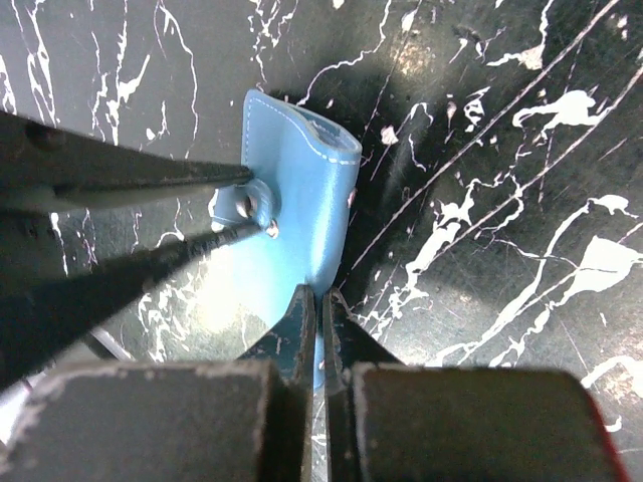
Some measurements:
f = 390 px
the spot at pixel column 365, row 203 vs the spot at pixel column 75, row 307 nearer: The spot at pixel column 75, row 307.
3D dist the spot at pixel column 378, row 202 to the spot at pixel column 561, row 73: 0.070 metres.
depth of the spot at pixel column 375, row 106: 0.140 metres.
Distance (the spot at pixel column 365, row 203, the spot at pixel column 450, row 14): 0.069 metres.
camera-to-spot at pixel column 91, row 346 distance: 0.353 metres.
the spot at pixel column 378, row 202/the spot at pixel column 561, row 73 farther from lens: The spot at pixel column 378, row 202.
